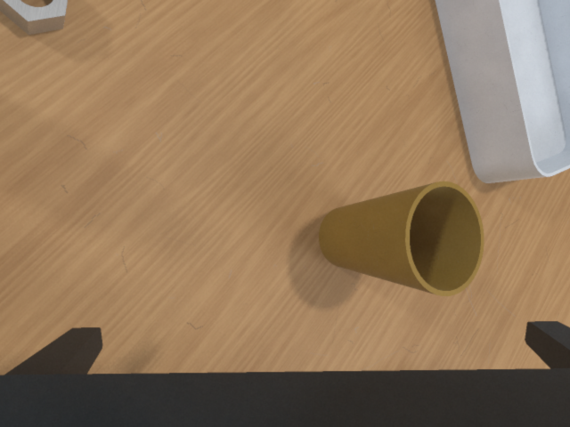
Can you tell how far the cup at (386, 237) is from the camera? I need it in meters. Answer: 0.247 meters.
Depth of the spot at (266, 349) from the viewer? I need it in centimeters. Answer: 29.1 centimeters.
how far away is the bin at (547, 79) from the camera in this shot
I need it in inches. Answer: 18.7 inches.
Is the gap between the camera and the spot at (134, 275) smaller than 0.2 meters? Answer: No.
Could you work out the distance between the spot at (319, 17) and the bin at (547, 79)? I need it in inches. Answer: 11.6 inches.
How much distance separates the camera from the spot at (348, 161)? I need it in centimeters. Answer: 33.5 centimeters.
